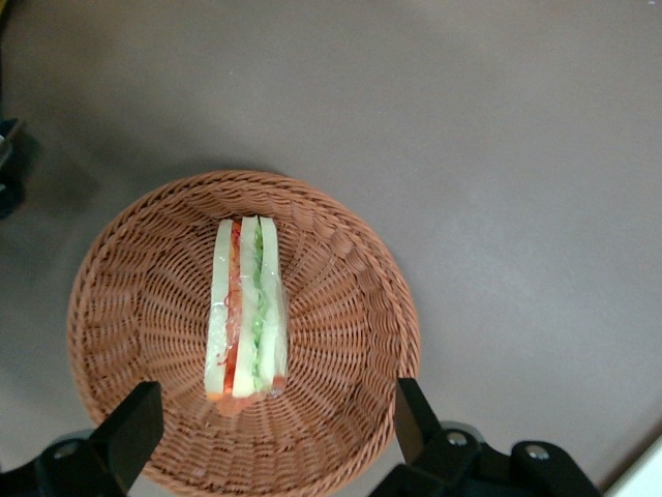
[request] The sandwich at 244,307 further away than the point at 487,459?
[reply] Yes.
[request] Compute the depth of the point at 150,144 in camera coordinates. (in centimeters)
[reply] 36.2
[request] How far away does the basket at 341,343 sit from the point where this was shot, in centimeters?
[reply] 36.8
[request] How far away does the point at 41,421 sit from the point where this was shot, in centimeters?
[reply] 40.8
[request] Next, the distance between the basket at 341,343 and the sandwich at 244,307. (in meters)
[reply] 0.119
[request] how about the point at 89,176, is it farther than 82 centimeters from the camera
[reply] No.
